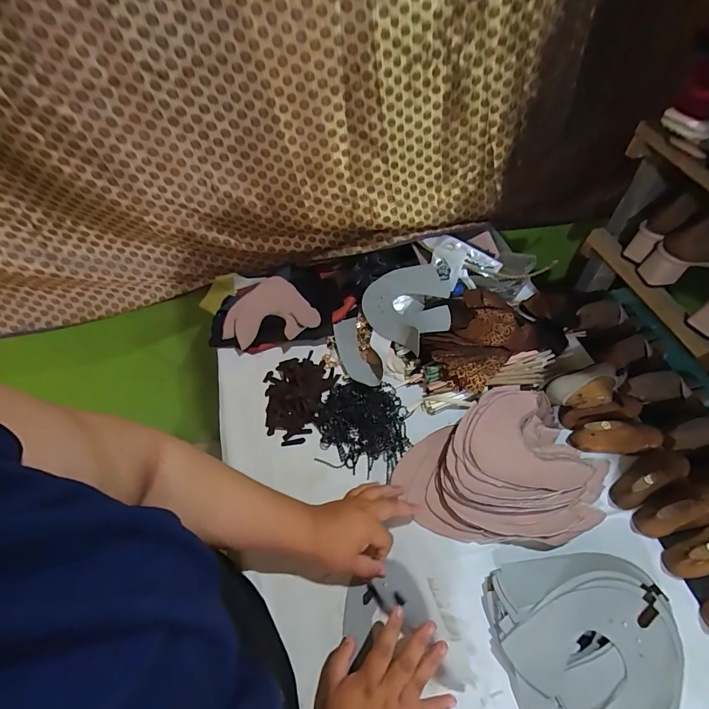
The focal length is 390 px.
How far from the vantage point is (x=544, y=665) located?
1.469 feet

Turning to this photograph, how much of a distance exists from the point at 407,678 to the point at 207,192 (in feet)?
2.594

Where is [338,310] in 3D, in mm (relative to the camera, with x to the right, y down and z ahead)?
(-33, -90, 789)

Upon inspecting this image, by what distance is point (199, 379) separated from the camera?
1241 millimetres

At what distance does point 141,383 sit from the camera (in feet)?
4.002

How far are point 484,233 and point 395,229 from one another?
0.652 feet

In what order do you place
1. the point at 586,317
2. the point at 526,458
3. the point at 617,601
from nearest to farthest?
the point at 617,601, the point at 526,458, the point at 586,317

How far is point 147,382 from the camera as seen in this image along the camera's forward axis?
4.007 feet

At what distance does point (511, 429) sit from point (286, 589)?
0.402 metres

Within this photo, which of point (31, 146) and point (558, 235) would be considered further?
point (558, 235)

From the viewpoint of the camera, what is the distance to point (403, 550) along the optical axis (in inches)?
21.64

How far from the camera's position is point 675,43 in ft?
2.022

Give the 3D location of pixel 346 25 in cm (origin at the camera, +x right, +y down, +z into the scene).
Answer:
(-1.2, -47.5, 55.8)

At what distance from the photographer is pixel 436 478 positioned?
0.593m

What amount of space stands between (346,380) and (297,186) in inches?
15.25

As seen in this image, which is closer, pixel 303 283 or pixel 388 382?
pixel 388 382

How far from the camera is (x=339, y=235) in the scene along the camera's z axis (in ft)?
2.897

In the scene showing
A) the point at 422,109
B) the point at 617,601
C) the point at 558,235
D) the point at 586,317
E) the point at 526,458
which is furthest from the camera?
the point at 558,235

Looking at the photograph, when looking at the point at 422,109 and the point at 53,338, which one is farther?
the point at 53,338

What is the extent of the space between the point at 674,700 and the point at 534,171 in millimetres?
840

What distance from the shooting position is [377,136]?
0.700 m

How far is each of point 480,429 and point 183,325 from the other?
2.817 ft

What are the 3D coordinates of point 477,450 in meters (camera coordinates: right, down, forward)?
(0.183, 0.144, 0.575)
